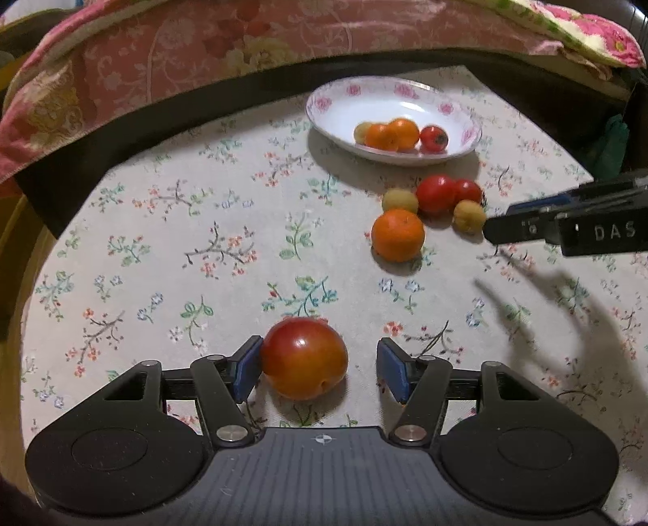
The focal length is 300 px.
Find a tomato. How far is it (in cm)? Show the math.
Position in the image: (304, 357)
Edges: (266, 376), (340, 336)
Size in pixels = √((340 − 266)² + (376 − 336)²) = 84 px
True size ≈ 4.0 cm
Depth = focal length × true size ÷ size in pixels = 300 × 4.0 ÷ 84 = 14.3 cm
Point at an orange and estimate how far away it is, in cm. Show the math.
Position in the image: (397, 232)
Edges: (371, 229), (423, 242)
Size in pixels = √((423 − 371)² + (242 − 229)²) = 54 px
True size ≈ 3.6 cm
Depth = focal length × true size ÷ size in pixels = 300 × 3.6 ÷ 54 = 20.0 cm
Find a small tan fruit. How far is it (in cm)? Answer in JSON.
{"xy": [397, 198], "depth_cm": 21.1}
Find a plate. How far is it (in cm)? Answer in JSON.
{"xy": [345, 103], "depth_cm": 31.2}
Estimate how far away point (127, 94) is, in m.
0.249
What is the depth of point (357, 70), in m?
0.330
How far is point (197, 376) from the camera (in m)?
0.086
